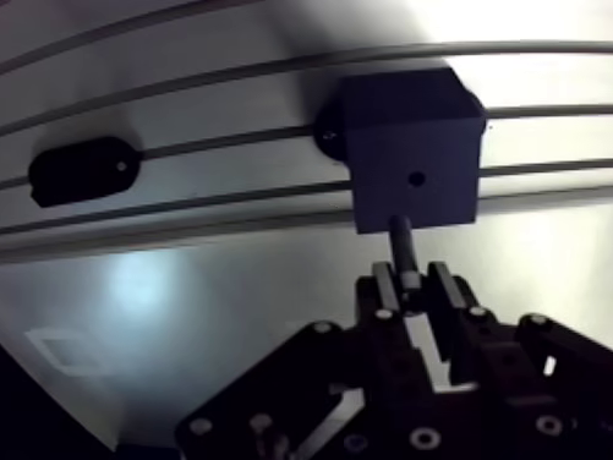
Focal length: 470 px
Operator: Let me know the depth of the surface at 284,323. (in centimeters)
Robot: 44.9 centimetres
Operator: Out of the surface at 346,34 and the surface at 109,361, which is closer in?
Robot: The surface at 346,34
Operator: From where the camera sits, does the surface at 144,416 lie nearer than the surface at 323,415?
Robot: No
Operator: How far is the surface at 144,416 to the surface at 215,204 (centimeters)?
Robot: 40.6 centimetres
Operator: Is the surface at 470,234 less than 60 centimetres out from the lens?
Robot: Yes
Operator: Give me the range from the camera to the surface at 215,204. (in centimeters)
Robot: 36.7 centimetres
